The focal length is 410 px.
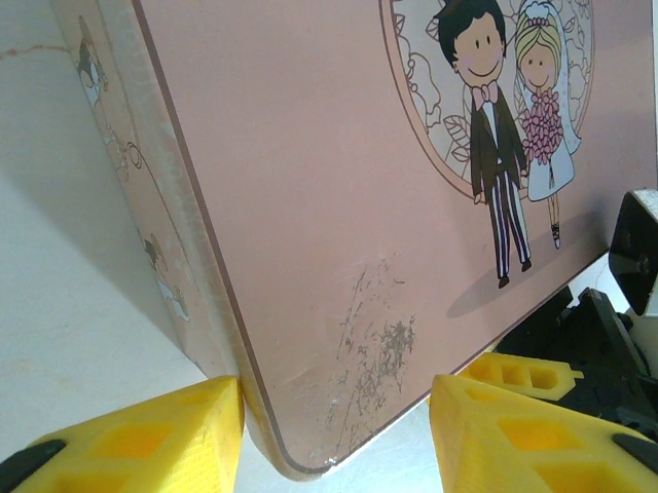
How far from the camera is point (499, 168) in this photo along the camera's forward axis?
0.133 metres

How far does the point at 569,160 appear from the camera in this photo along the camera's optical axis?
0.160 meters

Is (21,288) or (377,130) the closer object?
(377,130)

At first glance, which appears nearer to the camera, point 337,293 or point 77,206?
point 337,293

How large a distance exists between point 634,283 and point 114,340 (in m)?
0.216

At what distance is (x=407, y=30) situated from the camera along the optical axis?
0.105 m

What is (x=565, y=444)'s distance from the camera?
0.213 feet

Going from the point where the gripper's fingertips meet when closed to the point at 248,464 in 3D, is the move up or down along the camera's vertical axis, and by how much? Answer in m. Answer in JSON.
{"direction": "down", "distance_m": 0.065}

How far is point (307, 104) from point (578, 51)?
13.2 cm

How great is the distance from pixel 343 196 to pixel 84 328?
4.28 inches

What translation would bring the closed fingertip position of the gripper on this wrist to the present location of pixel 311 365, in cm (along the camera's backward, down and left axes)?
(-0.2, -0.7, 0.6)

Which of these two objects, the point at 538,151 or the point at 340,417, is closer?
the point at 340,417

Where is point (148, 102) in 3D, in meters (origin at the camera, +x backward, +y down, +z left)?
(-0.078, -0.028, 0.035)

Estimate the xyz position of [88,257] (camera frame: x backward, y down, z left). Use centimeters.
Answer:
(-14.1, 0.4, 8.5)

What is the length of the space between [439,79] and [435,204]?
1.39 inches

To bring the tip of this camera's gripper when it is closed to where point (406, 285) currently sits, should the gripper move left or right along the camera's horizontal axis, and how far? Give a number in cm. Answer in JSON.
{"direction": "right", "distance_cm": 2.0}

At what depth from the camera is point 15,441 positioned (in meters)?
0.133

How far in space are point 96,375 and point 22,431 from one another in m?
0.026

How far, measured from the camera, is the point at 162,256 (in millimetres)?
124

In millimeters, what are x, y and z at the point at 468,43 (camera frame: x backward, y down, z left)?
(-119, -60, -41)

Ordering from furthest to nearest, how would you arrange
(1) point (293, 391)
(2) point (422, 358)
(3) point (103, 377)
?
(3) point (103, 377), (2) point (422, 358), (1) point (293, 391)

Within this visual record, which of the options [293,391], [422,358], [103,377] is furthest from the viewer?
[103,377]

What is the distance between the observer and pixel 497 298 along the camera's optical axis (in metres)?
0.139

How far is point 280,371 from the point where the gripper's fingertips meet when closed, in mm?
15

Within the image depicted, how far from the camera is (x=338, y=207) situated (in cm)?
9.6

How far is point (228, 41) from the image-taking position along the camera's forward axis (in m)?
0.078

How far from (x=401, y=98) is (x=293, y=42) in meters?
0.033
